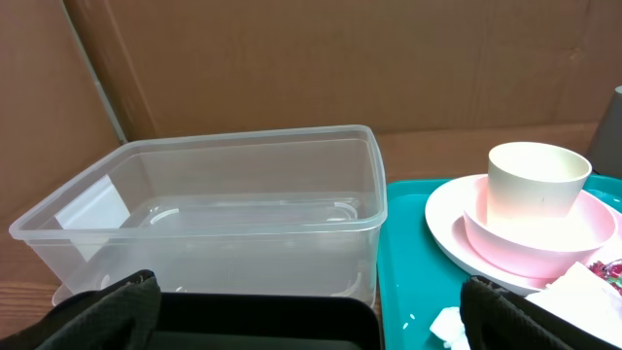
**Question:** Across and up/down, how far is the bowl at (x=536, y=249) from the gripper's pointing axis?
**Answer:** right 17.9 cm; down 8.9 cm

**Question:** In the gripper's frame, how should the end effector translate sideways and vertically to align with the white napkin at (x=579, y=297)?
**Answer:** right 18.7 cm; down 10.0 cm

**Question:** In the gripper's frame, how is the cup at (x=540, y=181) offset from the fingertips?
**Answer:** right 18.6 cm; down 4.3 cm; forward 15.6 cm

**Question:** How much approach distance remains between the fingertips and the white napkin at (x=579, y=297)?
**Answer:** 8.8 cm

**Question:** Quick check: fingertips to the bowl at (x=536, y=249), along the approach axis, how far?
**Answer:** 12.7 cm

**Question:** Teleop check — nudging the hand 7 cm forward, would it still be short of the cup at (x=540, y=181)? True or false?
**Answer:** true

